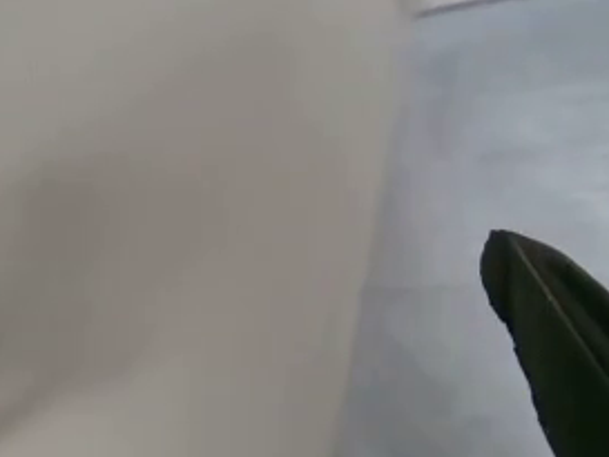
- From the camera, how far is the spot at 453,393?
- 66.5 centimetres
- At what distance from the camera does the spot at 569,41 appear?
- 70.7 centimetres
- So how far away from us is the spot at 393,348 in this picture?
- 69.0 centimetres
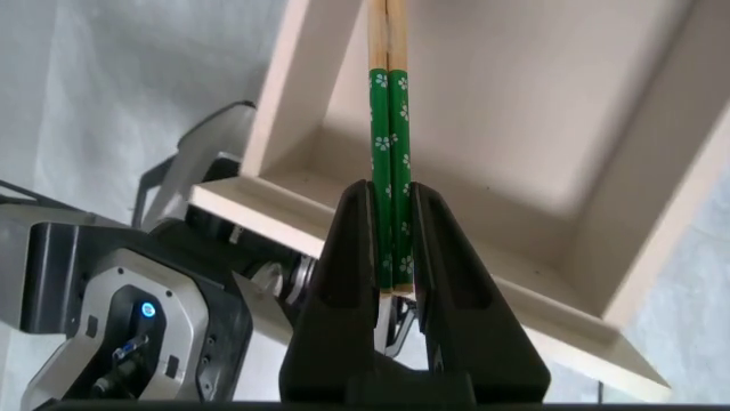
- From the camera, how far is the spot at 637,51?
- 38.1 centimetres
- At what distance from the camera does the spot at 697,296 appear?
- 66.0 centimetres
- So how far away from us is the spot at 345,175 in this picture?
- 46.5 centimetres
